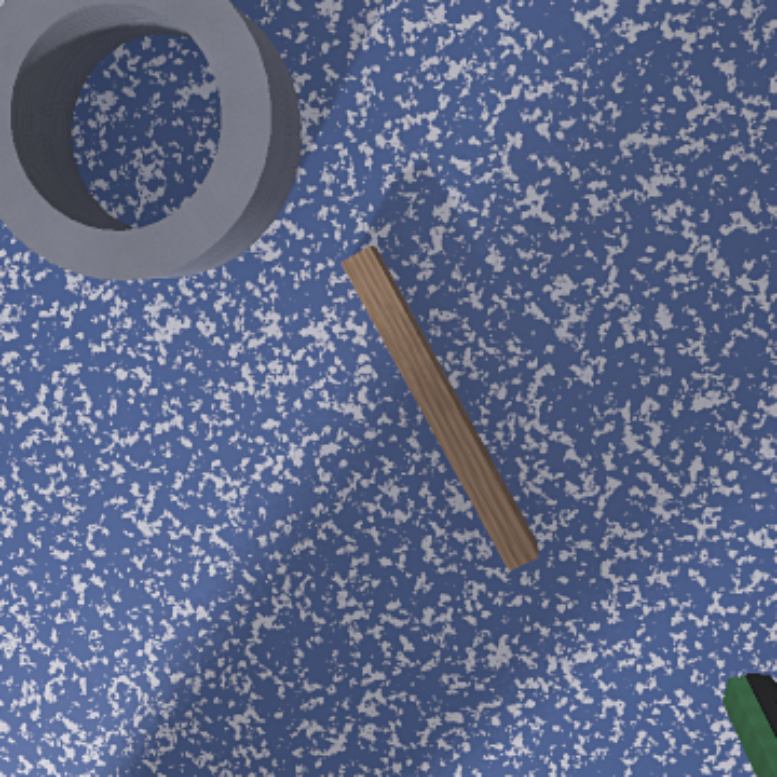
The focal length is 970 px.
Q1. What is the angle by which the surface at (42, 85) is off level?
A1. 90 degrees.

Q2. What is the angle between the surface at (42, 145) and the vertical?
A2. 0 degrees.

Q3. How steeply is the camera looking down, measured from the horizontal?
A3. 80 degrees.

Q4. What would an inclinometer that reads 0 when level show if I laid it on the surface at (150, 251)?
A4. 0 degrees.

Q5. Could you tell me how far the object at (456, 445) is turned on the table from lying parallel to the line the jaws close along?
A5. 60 degrees.

